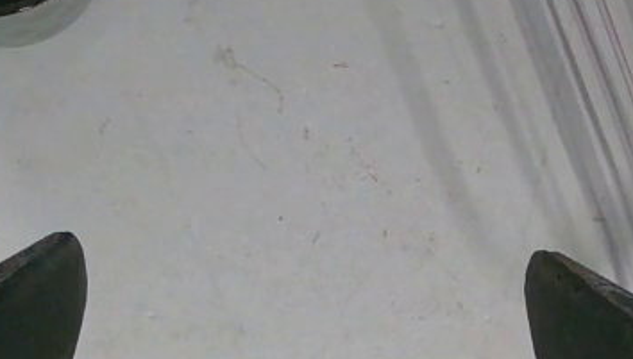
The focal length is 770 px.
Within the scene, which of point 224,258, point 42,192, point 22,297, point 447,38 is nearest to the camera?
point 22,297

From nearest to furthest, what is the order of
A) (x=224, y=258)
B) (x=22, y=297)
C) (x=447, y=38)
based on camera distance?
(x=22, y=297)
(x=224, y=258)
(x=447, y=38)

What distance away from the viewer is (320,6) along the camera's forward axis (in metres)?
0.370

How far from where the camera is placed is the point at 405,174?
0.382 metres

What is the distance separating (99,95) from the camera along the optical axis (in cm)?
34.1

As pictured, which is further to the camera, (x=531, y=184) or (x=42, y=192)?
(x=531, y=184)

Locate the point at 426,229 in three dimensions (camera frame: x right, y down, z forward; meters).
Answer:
(0.055, 0.025, 0.385)

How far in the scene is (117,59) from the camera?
0.343m

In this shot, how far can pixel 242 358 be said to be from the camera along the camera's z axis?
0.360m

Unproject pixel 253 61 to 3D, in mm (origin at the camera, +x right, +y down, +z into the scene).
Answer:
(-30, -55, 360)

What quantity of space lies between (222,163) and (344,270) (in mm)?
79

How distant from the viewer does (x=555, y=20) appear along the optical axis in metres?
0.404

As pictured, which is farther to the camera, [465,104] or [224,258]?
[465,104]

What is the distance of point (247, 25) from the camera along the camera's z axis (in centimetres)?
36.0

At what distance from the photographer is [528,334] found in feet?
1.318

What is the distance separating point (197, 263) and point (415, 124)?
0.416 feet

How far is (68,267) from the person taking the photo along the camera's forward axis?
0.141 metres

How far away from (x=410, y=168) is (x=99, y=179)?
0.149 meters

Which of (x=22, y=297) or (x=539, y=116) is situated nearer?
(x=22, y=297)

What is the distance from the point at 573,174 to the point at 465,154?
64 mm

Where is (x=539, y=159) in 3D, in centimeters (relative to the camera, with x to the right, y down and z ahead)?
(11.6, -1.0, 40.3)

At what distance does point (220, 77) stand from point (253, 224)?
0.229ft

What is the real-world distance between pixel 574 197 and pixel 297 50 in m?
0.168
